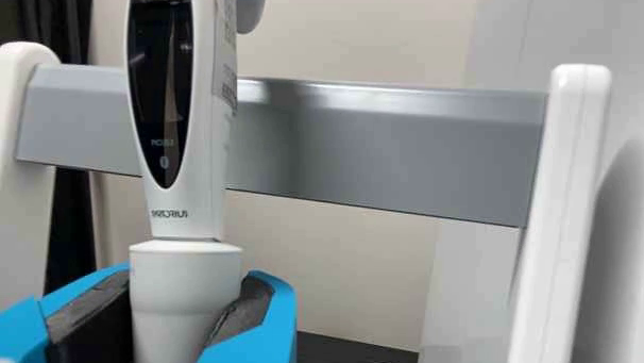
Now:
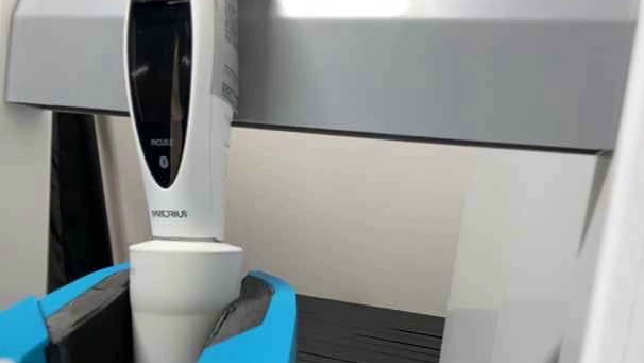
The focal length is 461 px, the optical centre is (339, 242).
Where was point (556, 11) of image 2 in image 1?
[484, 112]
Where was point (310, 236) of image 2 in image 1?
[295, 270]
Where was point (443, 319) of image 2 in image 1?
[417, 355]
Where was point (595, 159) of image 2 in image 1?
[518, 230]
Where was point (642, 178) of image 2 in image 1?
[550, 252]
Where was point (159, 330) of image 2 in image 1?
moved
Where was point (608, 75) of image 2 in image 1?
[525, 166]
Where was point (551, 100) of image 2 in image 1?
[480, 184]
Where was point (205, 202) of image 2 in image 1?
moved
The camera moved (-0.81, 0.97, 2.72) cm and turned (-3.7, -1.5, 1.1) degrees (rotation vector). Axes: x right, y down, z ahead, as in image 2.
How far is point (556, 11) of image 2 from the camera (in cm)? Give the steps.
In image 1: (484, 112)
Lens distortion: small
Corrected for the turn = (484, 112) rotated by (3.7, 1.5, -1.1) degrees = (498, 75)
Parallax in y = 75 − 11 = 64 px
Pixels from centre = 75 − 242 = -167 px
Depth = (focal length × move down − pixels from centre × move ahead) / parallax = (461 × 0.97 − (-167) × 2.72) / 64 = (447.17 − (-454.24)) / 64 = 901.41 / 64 = 14.1 cm
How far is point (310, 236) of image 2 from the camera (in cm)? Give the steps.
In image 1: (295, 270)
Lens distortion: small
Corrected for the turn = (295, 270) rotated by (3.7, 1.5, -1.1) degrees = (307, 241)
Parallax in y = 241 − 236 = 5 px, too small to triangulate
Depth ≈ 93.1 cm
